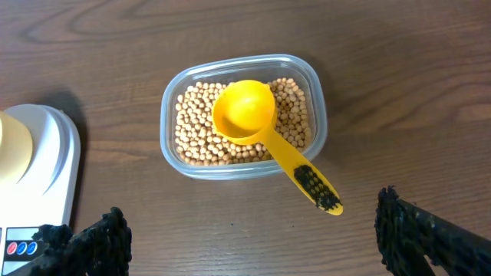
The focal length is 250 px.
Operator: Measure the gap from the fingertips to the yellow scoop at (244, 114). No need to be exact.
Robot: 18 cm
